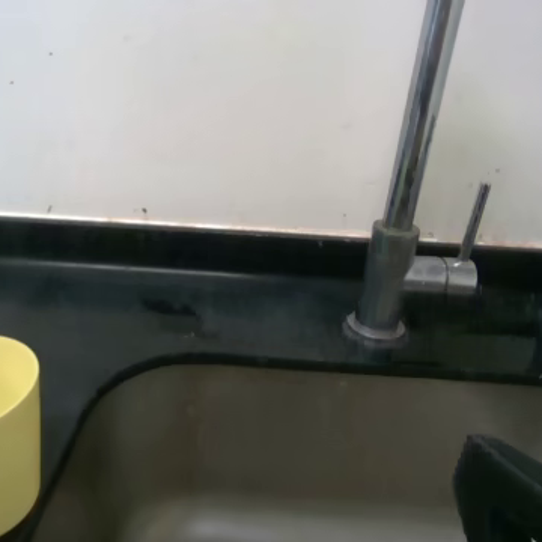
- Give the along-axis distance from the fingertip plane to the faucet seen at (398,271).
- 283 millimeters in the pointing direction.
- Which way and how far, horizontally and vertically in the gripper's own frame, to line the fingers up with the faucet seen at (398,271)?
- The gripper should go 139 millimeters right and 108 millimeters down.
